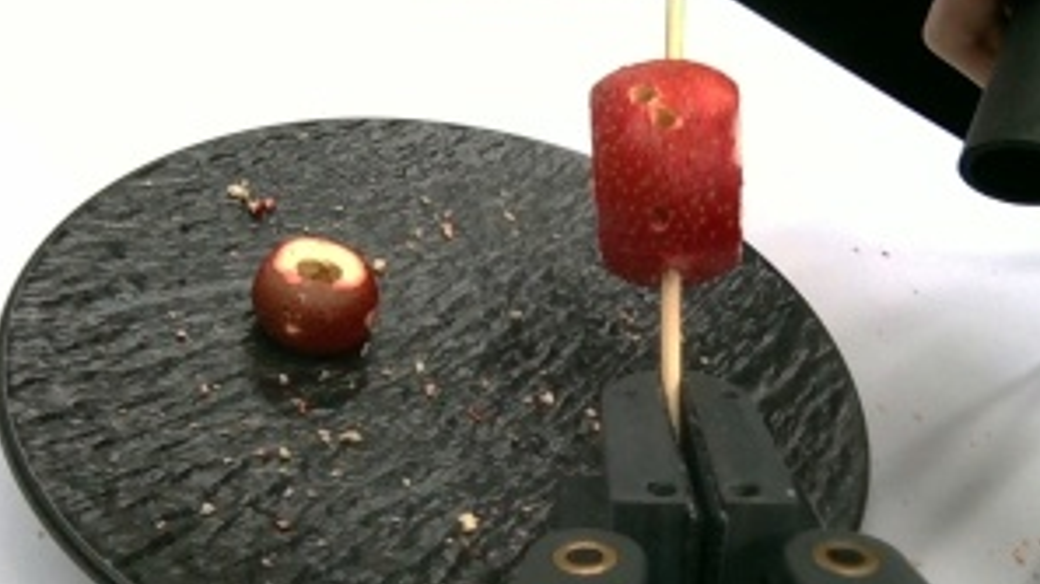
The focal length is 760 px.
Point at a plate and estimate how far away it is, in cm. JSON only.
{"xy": [113, 449], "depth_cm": 14.6}
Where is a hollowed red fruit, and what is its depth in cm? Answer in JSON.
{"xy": [316, 295], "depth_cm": 18.1}
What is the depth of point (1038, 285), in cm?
34.9
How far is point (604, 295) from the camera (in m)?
0.240
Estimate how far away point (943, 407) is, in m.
0.261
